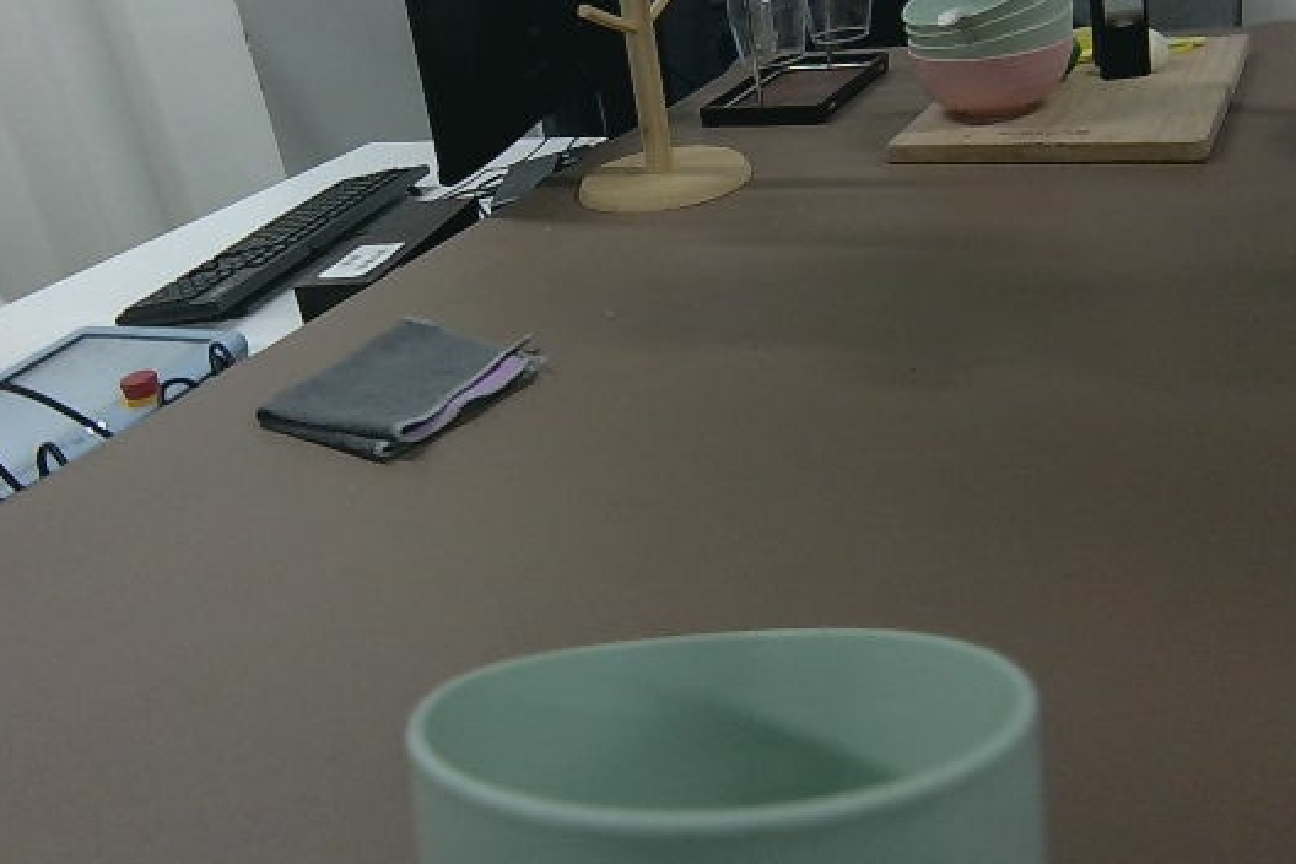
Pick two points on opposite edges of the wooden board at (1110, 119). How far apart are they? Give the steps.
True size ≈ 25.4 cm
Edges: (911, 161), (1230, 94)
Size in the image = √((1230 − 911)² + (161 − 94)²) = 326 px
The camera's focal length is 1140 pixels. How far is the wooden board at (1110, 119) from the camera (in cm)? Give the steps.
Distance from the camera = focal length × true size / size in the image = 1140 × 25.4 / 326 = 88.8 cm
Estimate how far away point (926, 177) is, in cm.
88.7
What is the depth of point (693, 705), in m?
0.196
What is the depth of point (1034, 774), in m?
0.196
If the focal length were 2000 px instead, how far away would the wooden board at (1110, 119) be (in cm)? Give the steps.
Distance from the camera = focal length × true size / size in the image = 2000 × 25.4 / 326 = 155.8 cm
